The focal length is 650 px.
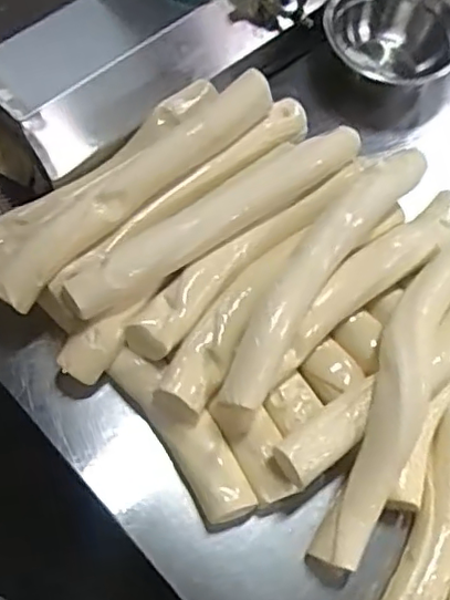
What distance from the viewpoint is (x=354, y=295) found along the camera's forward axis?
2.320 feet

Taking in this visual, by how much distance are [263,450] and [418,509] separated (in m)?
0.158

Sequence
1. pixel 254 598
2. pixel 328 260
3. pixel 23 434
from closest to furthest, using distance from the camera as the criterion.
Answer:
pixel 254 598 → pixel 328 260 → pixel 23 434

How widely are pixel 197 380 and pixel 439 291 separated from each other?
26.8 centimetres

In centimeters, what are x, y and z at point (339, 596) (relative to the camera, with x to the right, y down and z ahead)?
(11.2, 28.6, 61.1)

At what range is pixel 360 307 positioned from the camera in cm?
71.7

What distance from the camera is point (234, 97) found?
74.6 cm

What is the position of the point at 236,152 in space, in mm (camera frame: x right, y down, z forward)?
(9, -157, 746)

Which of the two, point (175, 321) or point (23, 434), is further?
point (23, 434)

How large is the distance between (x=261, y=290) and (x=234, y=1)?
36.9 cm

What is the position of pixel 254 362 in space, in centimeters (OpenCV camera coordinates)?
(2.7, 5.9, 60.6)

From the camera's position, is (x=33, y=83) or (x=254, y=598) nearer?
(x=254, y=598)

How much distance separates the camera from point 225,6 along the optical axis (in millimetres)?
812

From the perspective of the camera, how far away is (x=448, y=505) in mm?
627

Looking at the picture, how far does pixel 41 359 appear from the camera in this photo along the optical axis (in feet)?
2.218

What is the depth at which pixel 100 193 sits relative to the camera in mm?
653

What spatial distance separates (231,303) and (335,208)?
151 millimetres

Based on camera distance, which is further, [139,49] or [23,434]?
[23,434]

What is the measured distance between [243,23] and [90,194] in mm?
329

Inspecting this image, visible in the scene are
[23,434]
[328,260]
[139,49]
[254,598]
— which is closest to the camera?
[254,598]

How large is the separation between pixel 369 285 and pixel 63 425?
1.162 feet

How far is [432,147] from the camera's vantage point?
0.890m

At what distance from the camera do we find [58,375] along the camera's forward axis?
655 millimetres
